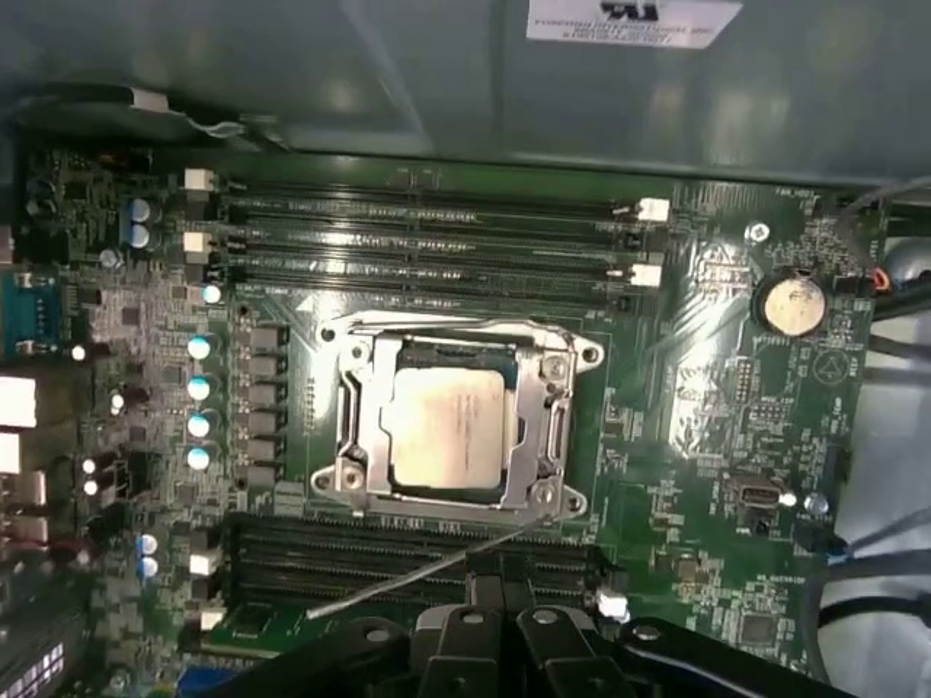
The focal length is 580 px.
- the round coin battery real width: 0.023 m
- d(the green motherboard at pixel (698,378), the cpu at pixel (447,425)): 0.093 m
